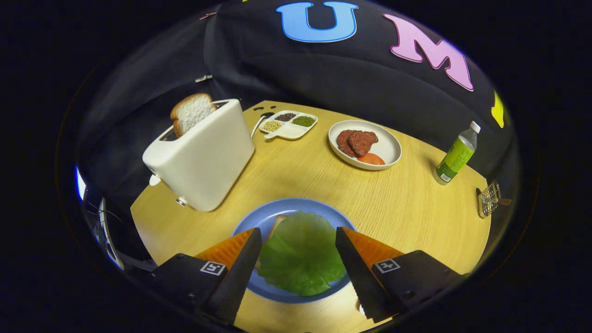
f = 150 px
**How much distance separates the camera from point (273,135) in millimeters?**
397 mm

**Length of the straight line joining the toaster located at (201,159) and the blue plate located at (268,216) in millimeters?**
149 mm

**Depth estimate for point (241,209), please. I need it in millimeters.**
261 mm

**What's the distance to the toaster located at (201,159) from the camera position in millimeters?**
195 mm

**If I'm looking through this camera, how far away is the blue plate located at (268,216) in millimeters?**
234 mm

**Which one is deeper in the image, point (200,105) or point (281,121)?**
point (281,121)

